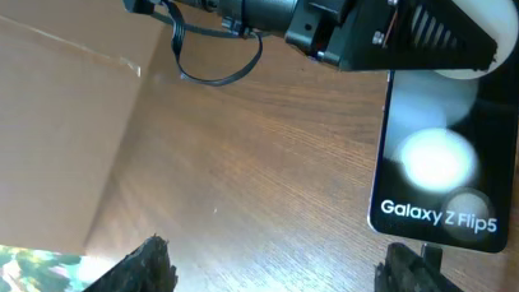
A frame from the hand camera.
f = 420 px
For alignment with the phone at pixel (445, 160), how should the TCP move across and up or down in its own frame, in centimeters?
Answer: right by 8.6 cm and down by 4.2 cm
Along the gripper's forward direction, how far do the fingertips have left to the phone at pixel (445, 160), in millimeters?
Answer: ~113 mm
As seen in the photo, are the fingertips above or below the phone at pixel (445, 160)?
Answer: below
